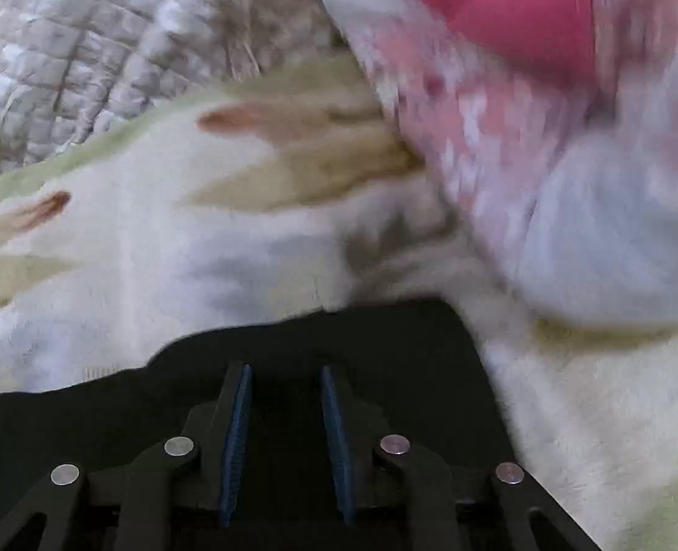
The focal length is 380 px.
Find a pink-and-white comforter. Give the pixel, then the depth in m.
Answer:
(565, 82), 0.153 m

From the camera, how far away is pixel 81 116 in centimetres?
30.9

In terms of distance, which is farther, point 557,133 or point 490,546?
point 557,133

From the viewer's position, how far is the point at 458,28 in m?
0.203

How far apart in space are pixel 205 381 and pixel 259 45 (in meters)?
0.359

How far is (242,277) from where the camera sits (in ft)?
0.550

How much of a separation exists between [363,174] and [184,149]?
0.121m

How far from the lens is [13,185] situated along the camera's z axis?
258mm

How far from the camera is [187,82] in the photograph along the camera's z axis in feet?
1.113

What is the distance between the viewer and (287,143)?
247 millimetres

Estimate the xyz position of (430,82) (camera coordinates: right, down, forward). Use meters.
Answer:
(0.063, -0.123, 0.217)

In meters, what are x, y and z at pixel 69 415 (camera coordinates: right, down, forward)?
(-0.113, 0.061, 0.124)

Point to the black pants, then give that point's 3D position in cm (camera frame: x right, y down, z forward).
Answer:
[42, 433], at (-12.6, 7.0, 11.7)

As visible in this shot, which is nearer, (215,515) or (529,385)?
(215,515)

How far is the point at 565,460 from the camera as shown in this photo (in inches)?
4.47

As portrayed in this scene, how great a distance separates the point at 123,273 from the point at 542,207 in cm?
21.9

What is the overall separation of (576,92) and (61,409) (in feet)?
0.960

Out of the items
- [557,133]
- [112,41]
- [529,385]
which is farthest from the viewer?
[112,41]

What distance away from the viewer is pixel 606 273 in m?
0.111
